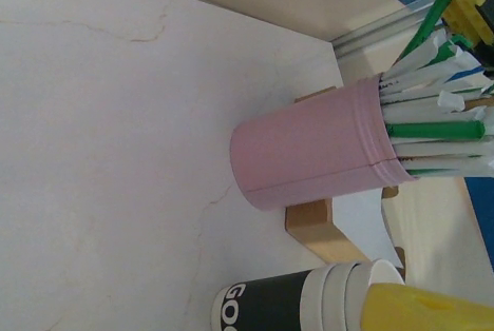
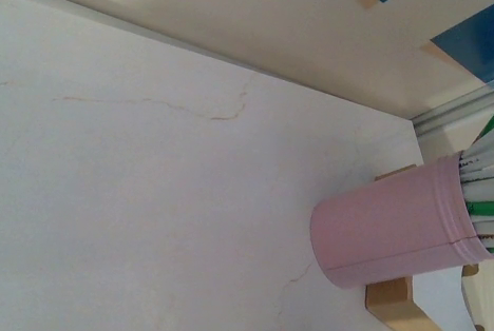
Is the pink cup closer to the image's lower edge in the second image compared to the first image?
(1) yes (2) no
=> 1
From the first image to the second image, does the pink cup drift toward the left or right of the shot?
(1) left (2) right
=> 2
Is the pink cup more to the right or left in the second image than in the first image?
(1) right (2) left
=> 1
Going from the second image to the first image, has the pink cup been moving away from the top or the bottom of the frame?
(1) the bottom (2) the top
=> 1
